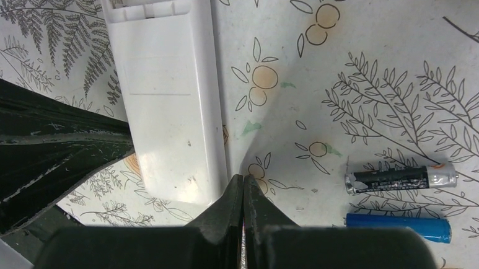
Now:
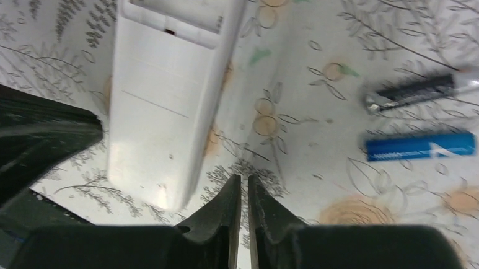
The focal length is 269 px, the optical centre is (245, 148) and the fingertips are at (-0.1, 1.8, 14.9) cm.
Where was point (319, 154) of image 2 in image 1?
[305, 217]
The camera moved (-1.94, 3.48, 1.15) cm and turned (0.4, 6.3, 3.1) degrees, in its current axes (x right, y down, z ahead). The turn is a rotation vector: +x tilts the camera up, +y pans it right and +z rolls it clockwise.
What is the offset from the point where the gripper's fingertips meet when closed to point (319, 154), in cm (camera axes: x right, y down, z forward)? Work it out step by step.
In image 1: (305, 217)
Lens distortion: small
With the camera's turn undone = (305, 217) rotated by (-0.4, -6.3, -3.1) degrees = (278, 215)
Parallax in y = 215 − 154 = 61 px
Pixels from centre = 215 − 148 = 67 px
Depth = (focal length × move down − pixels from centre × move ahead) ÷ parallax = (269 × 3.48 − 67 × 1.15) ÷ 61 = (936.12 − 77.05) ÷ 61 = 859.07 ÷ 61 = 14.1 cm
Right of the camera = (x − centre x) × depth ÷ focal length = (319 − 245) × 14.1 ÷ 269 = 3.9 cm
Down from the camera = (y − centre y) × depth ÷ focal length = (154 − 148) × 14.1 ÷ 269 = 0.3 cm
From the fingertips = (right, down, depth) − fingertips = (3.9, 0.3, 14.1) − (-0.1, 1.8, 14.9) = (4.0, -1.5, -0.8) cm
Is that point where the fingertips would close? maybe
